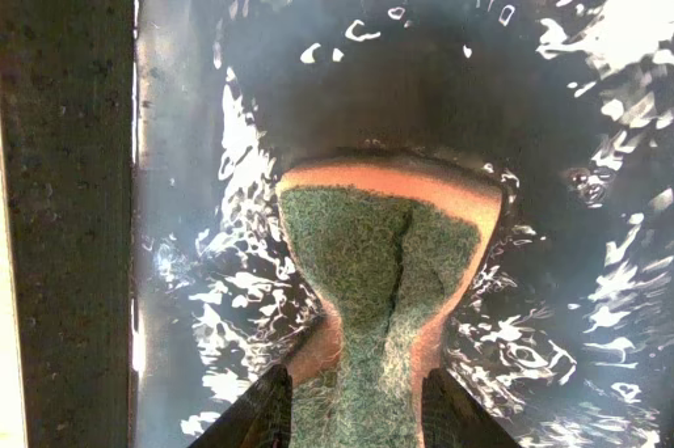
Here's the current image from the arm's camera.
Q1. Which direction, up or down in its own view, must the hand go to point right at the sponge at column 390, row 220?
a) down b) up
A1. b)

